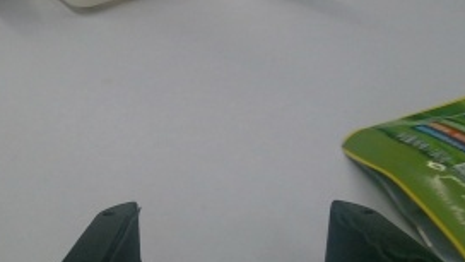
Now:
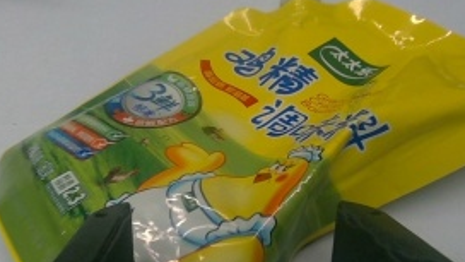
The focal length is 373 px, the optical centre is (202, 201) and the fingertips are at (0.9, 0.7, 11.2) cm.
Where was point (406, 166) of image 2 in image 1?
out of view
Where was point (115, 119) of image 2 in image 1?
out of view
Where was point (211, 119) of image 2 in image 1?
out of view
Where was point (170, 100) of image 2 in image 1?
out of view
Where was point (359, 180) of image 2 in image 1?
out of view
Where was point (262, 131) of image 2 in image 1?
out of view
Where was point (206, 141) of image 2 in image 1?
out of view
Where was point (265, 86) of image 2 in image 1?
out of view
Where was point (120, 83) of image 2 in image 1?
[455, 103]
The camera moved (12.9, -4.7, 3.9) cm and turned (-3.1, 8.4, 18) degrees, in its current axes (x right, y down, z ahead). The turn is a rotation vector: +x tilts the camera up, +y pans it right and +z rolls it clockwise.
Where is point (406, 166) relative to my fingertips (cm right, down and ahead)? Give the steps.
Same point in image 1: out of view, so can't triangulate
Depth by eye ≈ 12.7 cm
Right of the camera = (x - centre x) × depth / focal length = (406 - 202) × 12.7 / 373 = 6.9 cm
Down from the camera = (y - centre y) × depth / focal length = (166 - 201) × 12.7 / 373 = -1.2 cm
From the fingertips = (right, down, depth) - fingertips = (6.9, -1.2, 12.7) - (0.9, 0.7, 11.2) = (6.0, -1.9, 1.5) cm
Between the fingers? no
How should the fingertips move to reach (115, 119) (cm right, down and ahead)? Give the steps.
Same point in image 1: out of view, so can't triangulate
Depth by eye ≈ 15.6 cm
Right of the camera = (x - centre x) × depth / focal length = (115 - 202) × 15.6 / 373 = -3.6 cm
Down from the camera = (y - centre y) × depth / focal length = (119 - 201) × 15.6 / 373 = -3.4 cm
From the fingertips = (right, down, depth) - fingertips = (-3.6, -3.4, 15.6) - (0.9, 0.7, 11.2) = (-4.5, -4.1, 4.4) cm
Between the fingers? no
